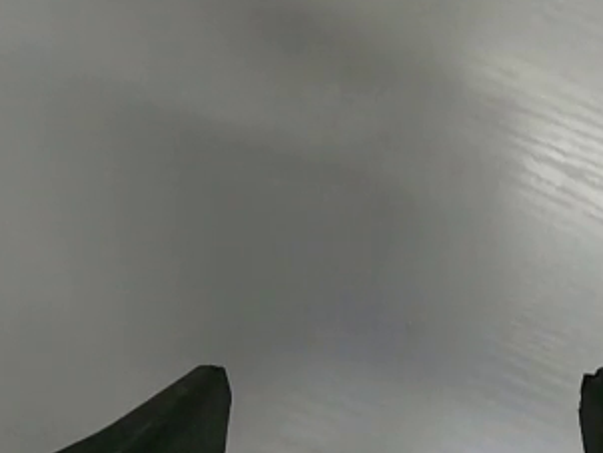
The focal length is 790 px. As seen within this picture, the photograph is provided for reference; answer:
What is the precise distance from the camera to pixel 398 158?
23.0 cm

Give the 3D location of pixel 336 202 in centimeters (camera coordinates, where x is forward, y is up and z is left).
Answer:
(23.5, 0.7, -1.1)

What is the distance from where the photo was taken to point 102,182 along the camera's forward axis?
24.3 centimetres

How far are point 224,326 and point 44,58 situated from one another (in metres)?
0.093

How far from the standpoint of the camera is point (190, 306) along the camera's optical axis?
0.810ft

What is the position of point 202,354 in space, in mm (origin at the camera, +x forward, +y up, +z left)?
(249, -40, 30)

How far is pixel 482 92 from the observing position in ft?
0.733

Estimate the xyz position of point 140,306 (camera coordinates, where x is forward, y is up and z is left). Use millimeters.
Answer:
(249, -25, 48)

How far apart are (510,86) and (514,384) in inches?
3.60

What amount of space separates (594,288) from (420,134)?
0.232 feet

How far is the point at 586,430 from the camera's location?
13.8 centimetres

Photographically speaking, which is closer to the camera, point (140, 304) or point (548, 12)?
point (548, 12)

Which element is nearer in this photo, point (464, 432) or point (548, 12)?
point (548, 12)

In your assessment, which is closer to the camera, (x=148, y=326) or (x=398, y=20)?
(x=398, y=20)

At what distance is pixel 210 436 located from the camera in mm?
136

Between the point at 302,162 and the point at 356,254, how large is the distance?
1.24 inches

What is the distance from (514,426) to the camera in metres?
0.241

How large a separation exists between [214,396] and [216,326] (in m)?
0.109

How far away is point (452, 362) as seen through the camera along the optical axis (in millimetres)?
239

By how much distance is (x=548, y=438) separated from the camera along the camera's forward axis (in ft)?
0.787

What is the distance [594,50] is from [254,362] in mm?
138
